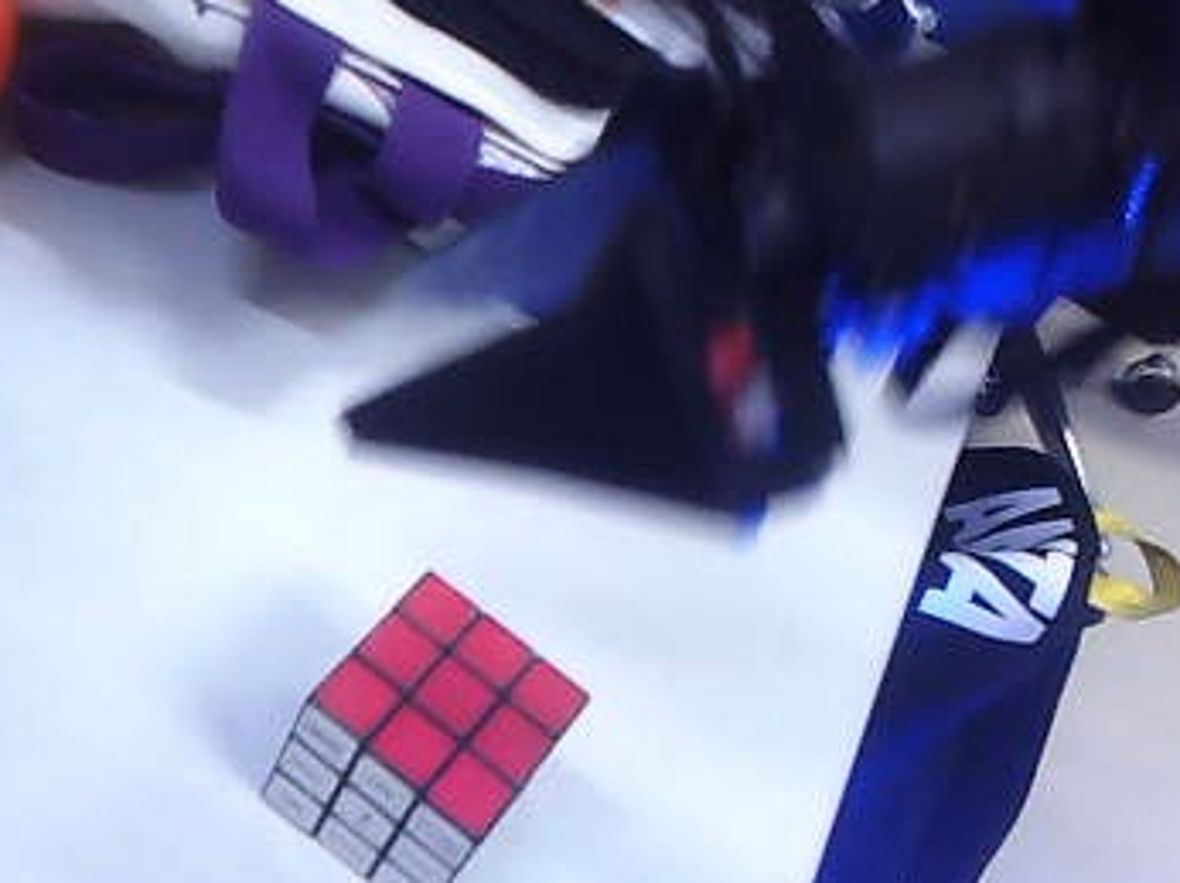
Ignore everything else; how wide is the cube near (431, 727)? In inches, please. Digits only.
=> 2
